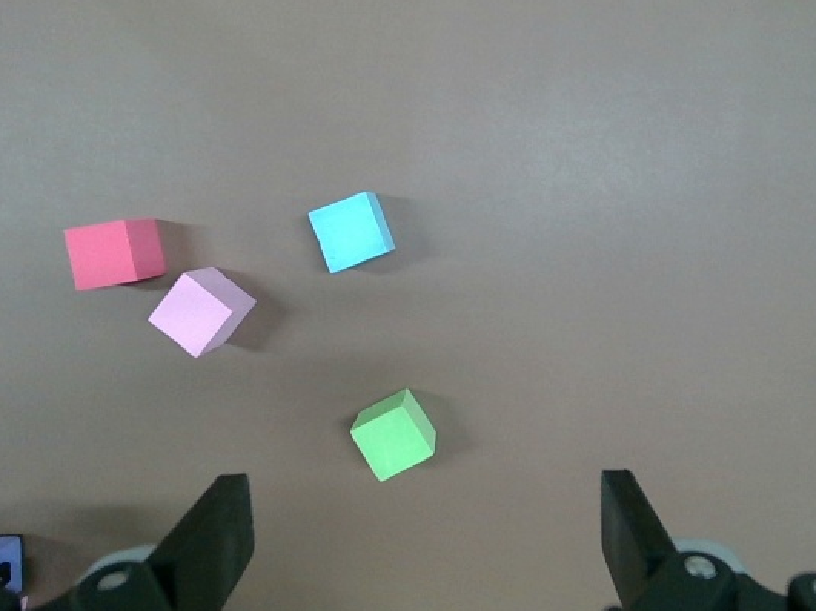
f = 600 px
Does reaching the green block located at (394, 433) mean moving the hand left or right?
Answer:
left
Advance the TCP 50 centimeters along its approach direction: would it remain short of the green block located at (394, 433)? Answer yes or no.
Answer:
no
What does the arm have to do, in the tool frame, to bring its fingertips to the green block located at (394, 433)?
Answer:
left: 5.6 centimeters, down: 15.1 centimeters and forward: 39.5 centimeters
